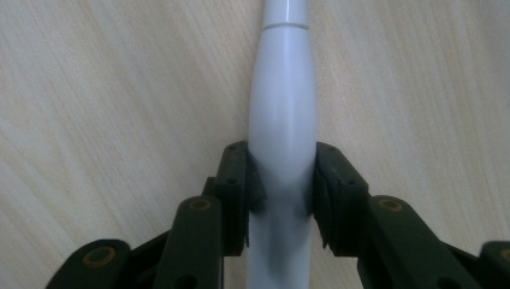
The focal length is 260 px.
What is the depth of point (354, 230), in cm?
7.1
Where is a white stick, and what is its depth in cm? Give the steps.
Location: (282, 139)
Edges: (249, 144), (315, 144)
Size in pixels = 315 - 249 = 66 px
Real size ~ 2.1 cm
Distance from the camera = focal length * real size / size in pixels = 260 * 2.1 / 66 = 8.3 cm
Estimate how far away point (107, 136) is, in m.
0.108
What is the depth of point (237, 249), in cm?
7.2
